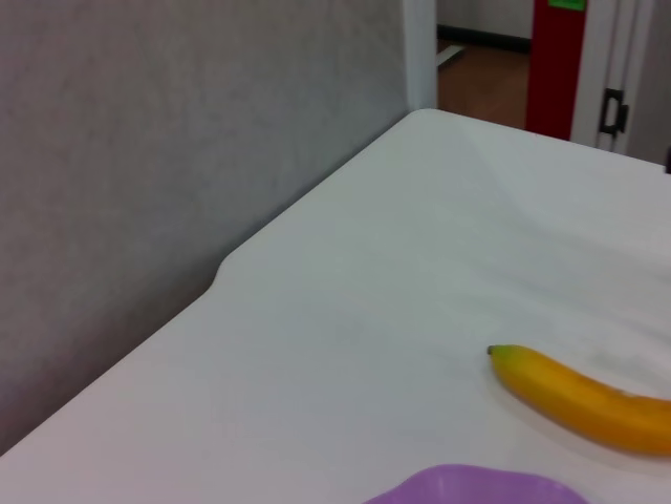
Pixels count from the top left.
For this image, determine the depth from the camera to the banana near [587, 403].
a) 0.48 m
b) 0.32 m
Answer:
a)
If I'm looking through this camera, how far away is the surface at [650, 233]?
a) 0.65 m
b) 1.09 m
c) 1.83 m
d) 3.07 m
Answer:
a)
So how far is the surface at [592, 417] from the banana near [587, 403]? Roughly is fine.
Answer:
0.01 m
